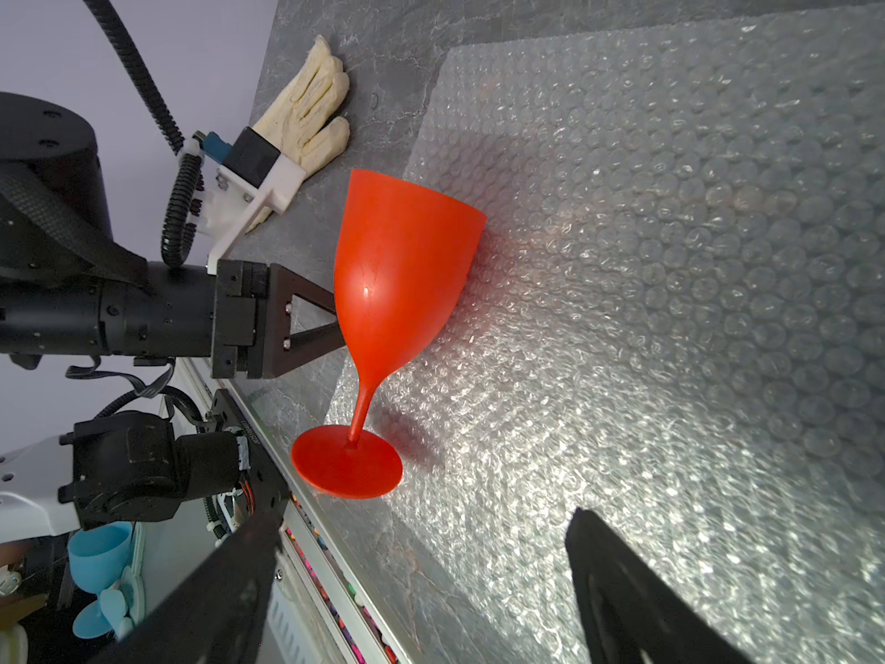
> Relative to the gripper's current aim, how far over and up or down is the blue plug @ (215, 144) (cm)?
Left by 13.1 cm, up by 7.7 cm.
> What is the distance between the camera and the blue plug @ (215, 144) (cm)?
23.5 cm.
